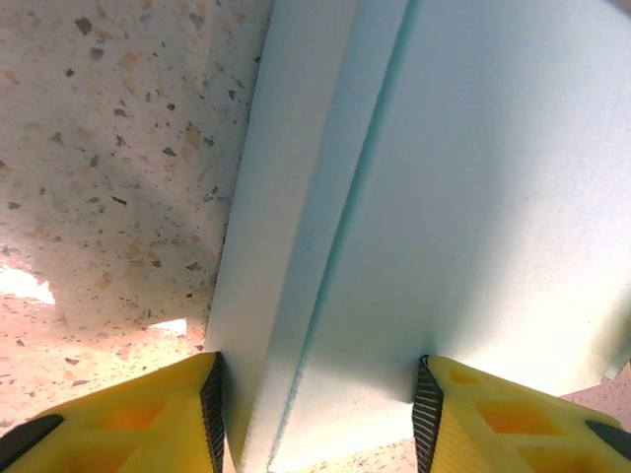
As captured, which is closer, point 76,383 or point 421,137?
point 421,137

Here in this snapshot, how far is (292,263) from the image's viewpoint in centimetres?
6.9

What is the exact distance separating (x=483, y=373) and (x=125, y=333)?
85mm

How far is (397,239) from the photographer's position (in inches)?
3.09

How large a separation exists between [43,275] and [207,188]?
4.0 centimetres

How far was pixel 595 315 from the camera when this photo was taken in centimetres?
14.3

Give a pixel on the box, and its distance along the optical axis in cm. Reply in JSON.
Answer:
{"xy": [444, 197], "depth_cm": 8.1}

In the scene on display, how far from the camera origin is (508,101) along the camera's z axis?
0.079 m

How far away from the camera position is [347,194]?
6.9cm

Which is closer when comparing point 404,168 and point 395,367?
point 404,168

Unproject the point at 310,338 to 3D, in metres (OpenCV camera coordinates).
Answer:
(-0.001, 0.021, 0.078)

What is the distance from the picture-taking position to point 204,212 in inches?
3.63

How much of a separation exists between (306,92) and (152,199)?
43 millimetres

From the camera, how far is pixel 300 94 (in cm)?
6.8

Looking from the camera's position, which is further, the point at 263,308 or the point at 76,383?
the point at 76,383

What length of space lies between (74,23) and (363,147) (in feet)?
0.181

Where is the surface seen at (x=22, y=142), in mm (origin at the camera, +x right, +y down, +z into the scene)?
(-55, -18, 71)

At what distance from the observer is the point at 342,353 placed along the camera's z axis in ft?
0.274
